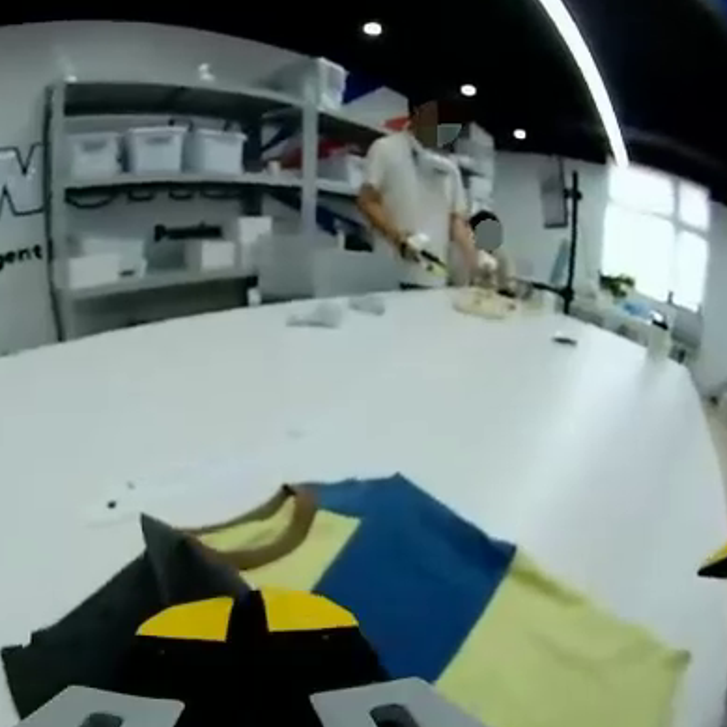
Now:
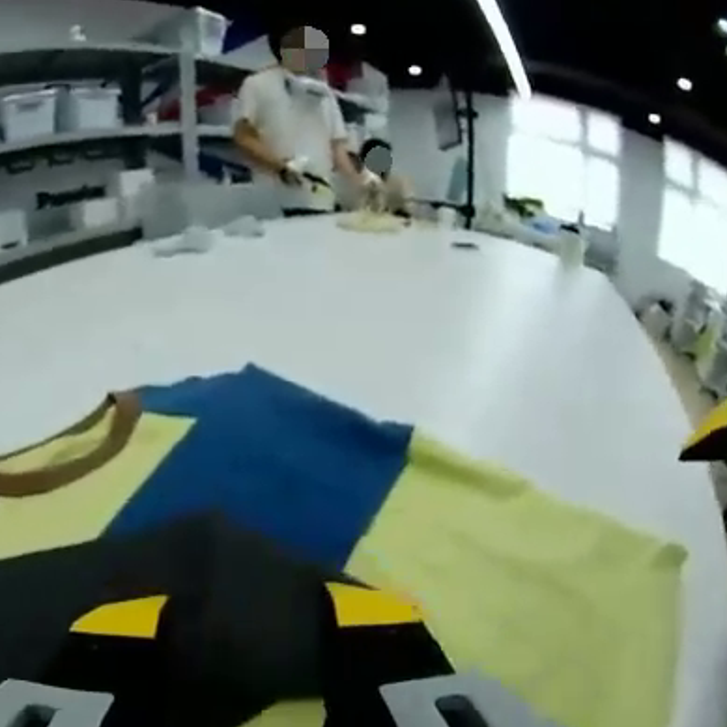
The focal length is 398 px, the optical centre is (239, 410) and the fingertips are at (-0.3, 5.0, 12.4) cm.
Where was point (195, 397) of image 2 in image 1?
[357, 498]
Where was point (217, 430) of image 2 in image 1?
[376, 532]
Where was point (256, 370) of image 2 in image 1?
[405, 481]
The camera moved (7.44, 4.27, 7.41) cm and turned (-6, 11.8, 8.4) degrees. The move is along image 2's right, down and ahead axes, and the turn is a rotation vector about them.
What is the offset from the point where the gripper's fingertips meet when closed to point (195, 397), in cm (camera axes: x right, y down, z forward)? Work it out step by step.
Same point in image 1: (357, 498)
Lens distortion: too large to triangulate
Estimated depth ~ 29.1 cm
Right of the camera = (x - centre x) * depth / focal length = (195 - 239) * 29.1 / 398 = -3.2 cm
Down from the camera = (y - centre y) * depth / focal length = (397 - 410) * 29.1 / 398 = -1.0 cm
Offset = (right, down, depth) - fingertips = (-3.2, -1.0, 29.1) - (-0.3, 5.0, 12.4) = (-2.9, -6.0, 16.7) cm
Between the fingers? no
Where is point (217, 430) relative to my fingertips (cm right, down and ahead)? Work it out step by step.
Same point in image 1: (376, 532)
Lens distortion: too large to triangulate
Estimated depth ~ 25.8 cm
Right of the camera = (x - centre x) * depth / focal length = (217 - 239) * 25.8 / 398 = -1.4 cm
Down from the camera = (y - centre y) * depth / focal length = (430 - 410) * 25.8 / 398 = 1.3 cm
Offset = (right, down, depth) - fingertips = (-1.4, 1.3, 25.8) - (-0.3, 5.0, 12.4) = (-1.1, -3.7, 13.4) cm
Between the fingers? no
